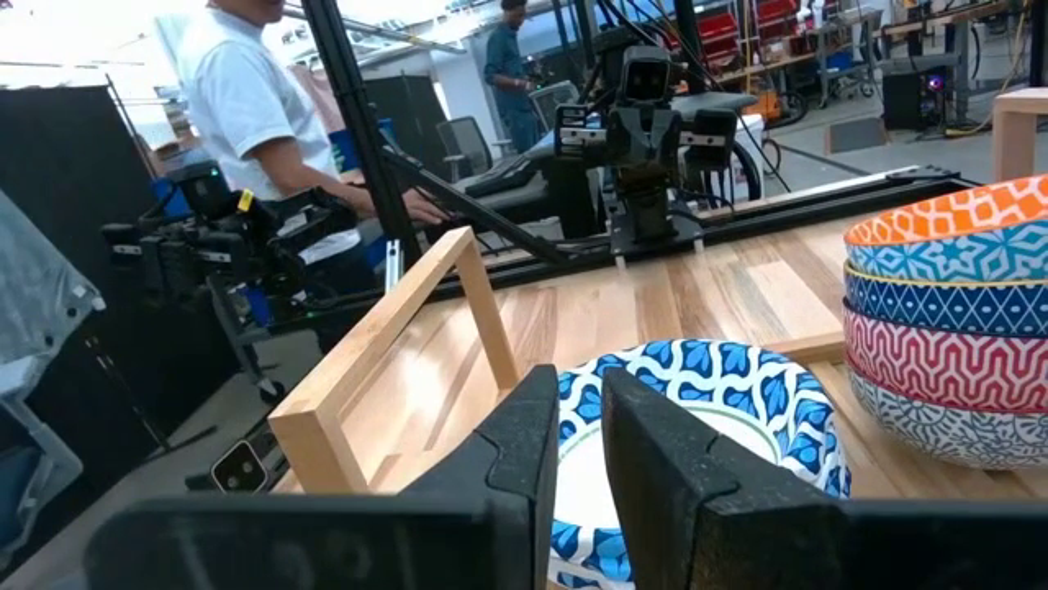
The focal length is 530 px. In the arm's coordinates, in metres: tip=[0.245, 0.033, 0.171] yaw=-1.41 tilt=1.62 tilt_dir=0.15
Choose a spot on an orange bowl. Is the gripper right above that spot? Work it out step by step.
Orange bowl: at (999, 205)
Where the gripper would land: below the picture
Error right in the picture ≈ 0.250 m
Error up in the picture ≈ 0.205 m
Picture right, in the arm's axes = (cos(yaw), sin(yaw)) = (cos(-1.41), sin(-1.41)) = (0.160, -0.987)
Picture up, in the arm's axes = (-sin(yaw), cos(yaw)) = (0.987, 0.160)
Move = error right × picture right + error up × picture up = 0.250 × (0.160, -0.987) + 0.205 × (0.987, 0.160) = (0.242, -0.214) m
Target = tip + move = (0.245, 0.033) + (0.242, -0.214) = (0.487, -0.181) m
Distance to move = √(0.242² + (-0.214)²) = 0.323 m
Lined up (within 0.02 m)? 0.323 ≥ 0.02, so no
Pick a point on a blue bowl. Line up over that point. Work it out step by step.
Blue bowl: at (970, 308)
Where the gripper would land: below the picture
Error right in the picture ≈ 0.171 m
Error up in the picture ≈ 0.122 m
Picture right, in the arm's axes = (cos(yaw), sin(yaw)) = (cos(-1.41), sin(-1.41)) = (0.160, -0.987)
Picture up, in the arm's axes = (-sin(yaw), cos(yaw)) = (0.987, 0.160)
Move = error right × picture right + error up × picture up = 0.171 × (0.160, -0.987) + 0.122 × (0.987, 0.160) = (0.148, -0.149) m
Target = tip + move = (0.245, 0.033) + (0.148, -0.149) = (0.393, -0.116) m
Distance to move = √(0.148² + (-0.149)²) = 0.210 m
Lined up already (within 0.02 m)? 0.210 ≥ 0.02, so no
